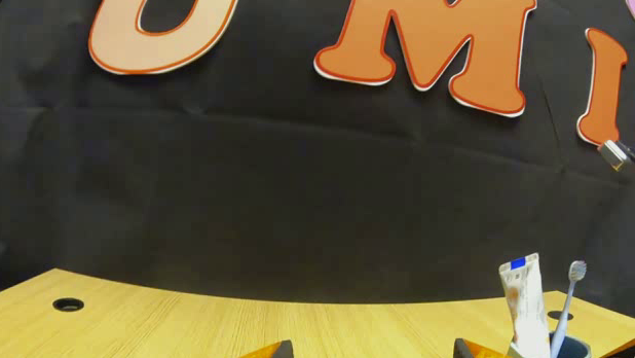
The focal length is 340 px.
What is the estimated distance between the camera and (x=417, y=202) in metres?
0.494

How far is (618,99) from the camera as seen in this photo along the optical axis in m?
0.476

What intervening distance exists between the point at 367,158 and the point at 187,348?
1.255 ft

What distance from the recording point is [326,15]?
0.435 meters

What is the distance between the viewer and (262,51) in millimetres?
443

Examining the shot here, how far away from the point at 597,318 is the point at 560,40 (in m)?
0.632

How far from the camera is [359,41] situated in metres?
0.445

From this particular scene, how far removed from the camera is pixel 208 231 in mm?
479

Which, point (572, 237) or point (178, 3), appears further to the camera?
point (572, 237)

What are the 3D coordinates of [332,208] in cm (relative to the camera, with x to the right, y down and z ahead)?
(2.2, 5.0, 48.7)

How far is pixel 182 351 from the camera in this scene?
0.302 metres

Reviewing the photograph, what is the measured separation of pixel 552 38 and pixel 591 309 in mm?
642

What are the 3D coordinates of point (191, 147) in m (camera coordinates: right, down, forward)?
(-0.189, -0.055, 0.460)

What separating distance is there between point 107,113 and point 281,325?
0.454 metres

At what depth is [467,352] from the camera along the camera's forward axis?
0.367 ft

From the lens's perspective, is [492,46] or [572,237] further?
[572,237]

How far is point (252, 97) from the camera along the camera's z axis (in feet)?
1.494

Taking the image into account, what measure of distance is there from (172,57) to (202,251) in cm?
34.1

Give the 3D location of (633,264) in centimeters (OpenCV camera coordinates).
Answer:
(84.1, 25.0, 53.5)

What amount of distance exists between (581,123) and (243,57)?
2.077 feet

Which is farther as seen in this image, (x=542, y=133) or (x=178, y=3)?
(x=542, y=133)
